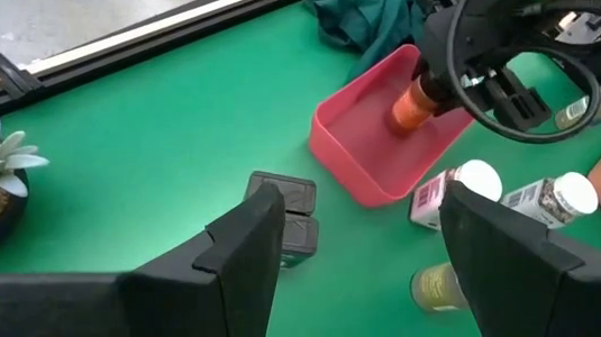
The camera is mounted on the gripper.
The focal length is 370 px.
> Moving the orange label near (416, 110) the least distance sideways to touch a side border, which border, right or left, would it touch?
Options: left | right
right
> Because of the orange label near (416, 110), which side of the frame is the safe lane, left or right?
Options: right | left
left
